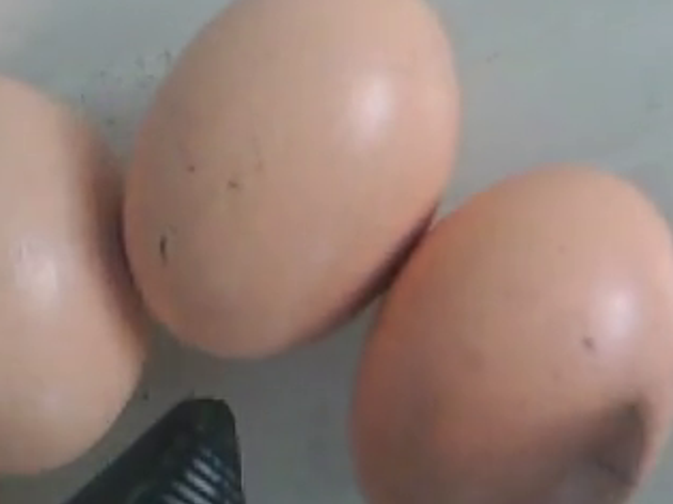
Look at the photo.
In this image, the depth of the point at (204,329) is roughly 14 centimetres.
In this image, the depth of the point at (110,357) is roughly 15 centimetres.
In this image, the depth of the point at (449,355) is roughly 13 centimetres.
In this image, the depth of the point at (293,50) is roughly 13 centimetres.
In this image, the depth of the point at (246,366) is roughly 18 centimetres.
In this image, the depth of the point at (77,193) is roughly 15 centimetres.
